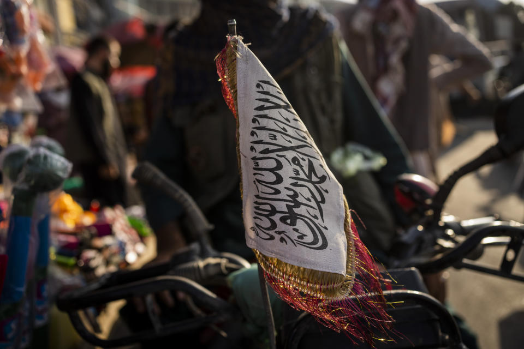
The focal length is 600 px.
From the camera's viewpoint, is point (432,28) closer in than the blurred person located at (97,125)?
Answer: Yep.
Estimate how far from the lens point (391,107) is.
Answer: About 280 centimetres.
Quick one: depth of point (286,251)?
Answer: About 91 centimetres.
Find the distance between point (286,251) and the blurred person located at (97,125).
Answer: About 324 centimetres.
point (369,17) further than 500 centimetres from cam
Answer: Nope.
